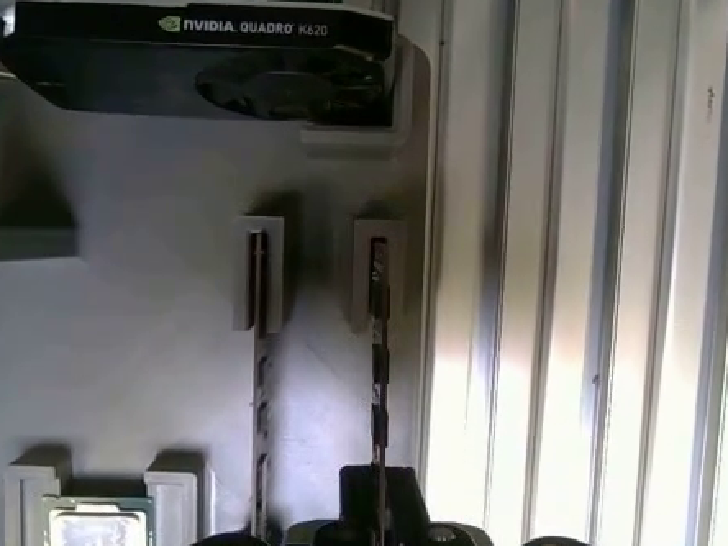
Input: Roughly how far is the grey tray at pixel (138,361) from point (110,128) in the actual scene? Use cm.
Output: 7.8
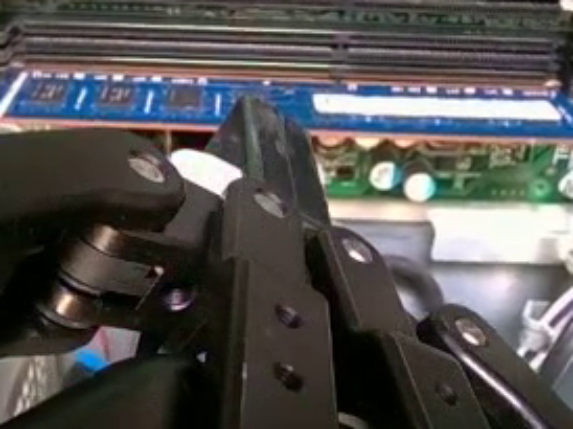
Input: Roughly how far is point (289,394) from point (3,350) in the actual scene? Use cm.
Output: 3.8
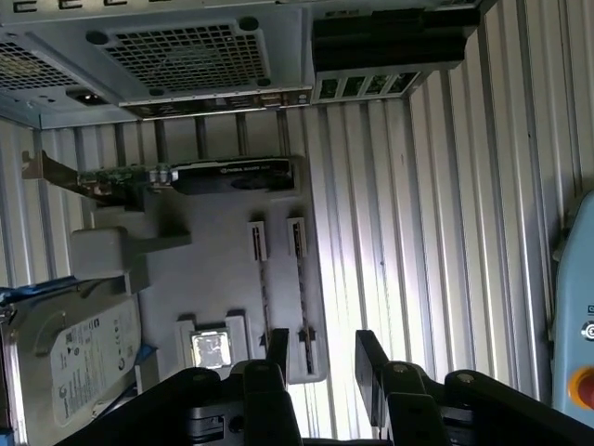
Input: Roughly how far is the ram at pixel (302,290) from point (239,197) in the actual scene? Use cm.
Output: 10.5
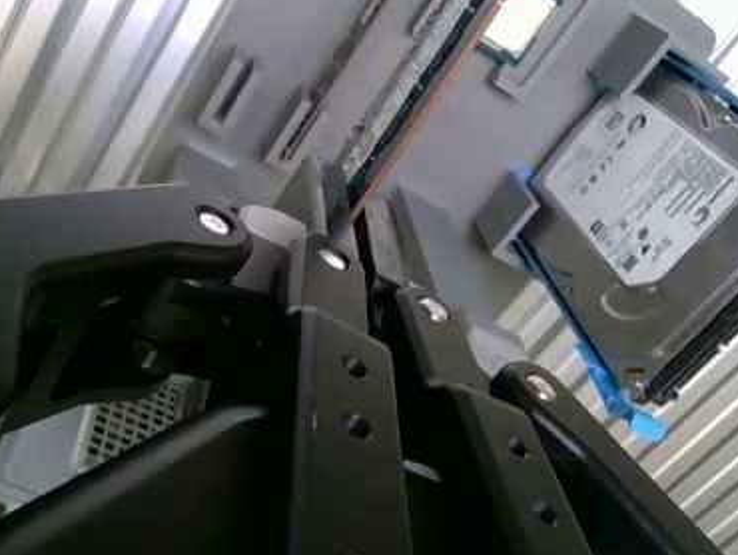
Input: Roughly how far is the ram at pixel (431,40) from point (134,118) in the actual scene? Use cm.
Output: 26.0
